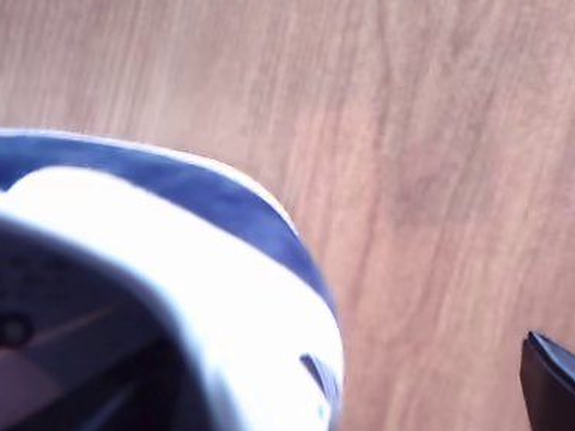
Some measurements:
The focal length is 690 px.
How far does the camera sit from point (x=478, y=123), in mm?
roughly 191 mm
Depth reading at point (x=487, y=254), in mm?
roughly 197 mm
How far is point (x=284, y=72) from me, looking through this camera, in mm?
roughly 186 mm
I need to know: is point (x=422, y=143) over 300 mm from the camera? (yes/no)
no
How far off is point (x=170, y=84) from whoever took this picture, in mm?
roughly 185 mm
